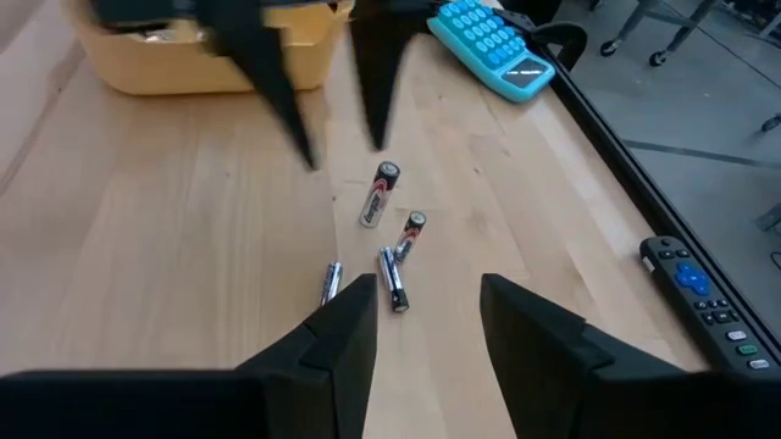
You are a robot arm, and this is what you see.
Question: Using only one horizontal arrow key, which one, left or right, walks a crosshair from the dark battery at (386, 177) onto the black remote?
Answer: right

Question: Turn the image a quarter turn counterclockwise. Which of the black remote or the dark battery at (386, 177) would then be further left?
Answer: the dark battery

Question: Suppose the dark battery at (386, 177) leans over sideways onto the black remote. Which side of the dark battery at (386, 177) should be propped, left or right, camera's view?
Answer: right

